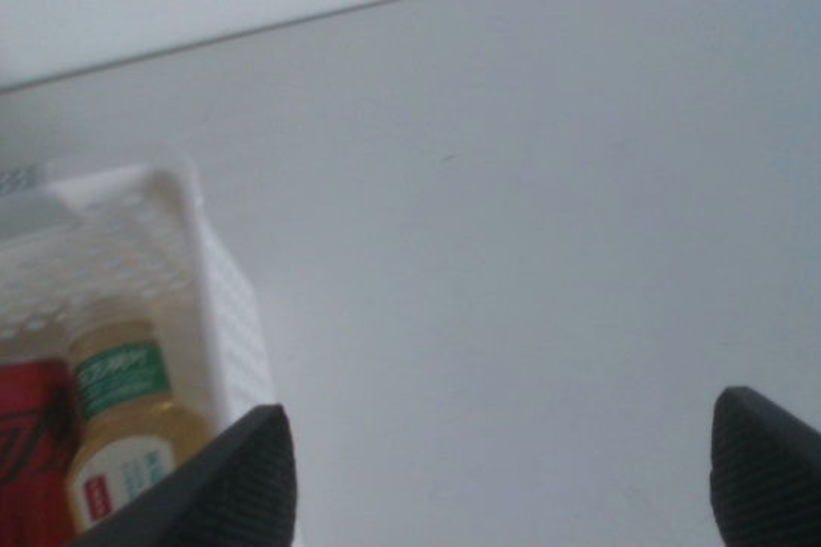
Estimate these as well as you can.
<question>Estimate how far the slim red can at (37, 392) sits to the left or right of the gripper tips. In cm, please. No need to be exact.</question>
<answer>The side-to-side move that centers the gripper on the slim red can at (37, 392) is 22 cm to the left.</answer>
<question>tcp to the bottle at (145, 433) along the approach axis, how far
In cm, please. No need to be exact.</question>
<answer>For the fingertips to be even with the bottle at (145, 433), the arm must advance 17 cm.</answer>
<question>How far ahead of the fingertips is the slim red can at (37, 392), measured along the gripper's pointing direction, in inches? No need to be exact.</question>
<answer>Measured along the approach axis, the fingertips are short of the slim red can at (37, 392) by 8 in.</answer>
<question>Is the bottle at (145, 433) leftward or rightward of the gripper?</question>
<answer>With the gripper as reference, the bottle at (145, 433) sits to the left.</answer>
